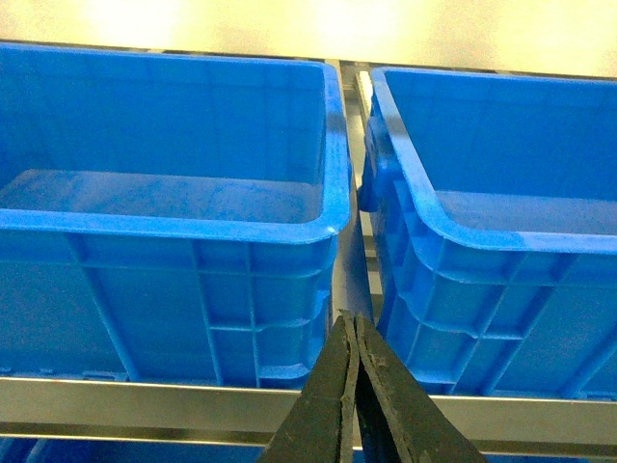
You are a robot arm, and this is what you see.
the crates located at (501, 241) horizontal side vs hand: right
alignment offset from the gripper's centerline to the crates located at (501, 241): right by 0.085 metres / down by 0.029 metres
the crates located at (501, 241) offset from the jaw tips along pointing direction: 0.096 metres
